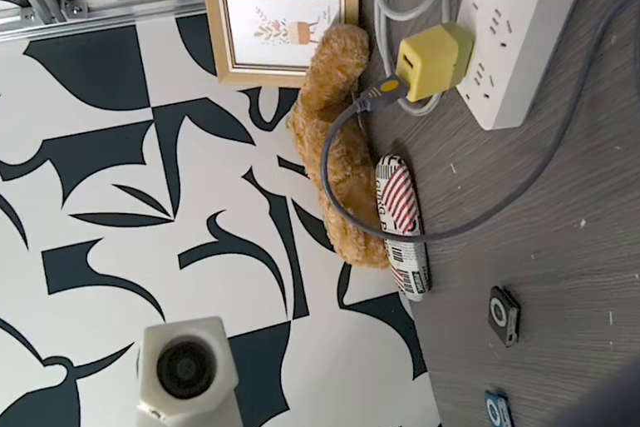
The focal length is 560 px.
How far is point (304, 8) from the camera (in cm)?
69.0
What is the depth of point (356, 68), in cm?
66.8
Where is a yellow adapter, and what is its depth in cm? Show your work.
Pixel: (431, 57)
Opposite edges: (399, 75), (473, 44)
Apparent size = √((473 − 399)² + (75 − 44)²) = 80 px
True size ≈ 5.4 cm
Distance from the camera = focal length × true size / apparent size = 560 × 5.4 / 80 = 37.8 cm
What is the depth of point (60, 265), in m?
0.745
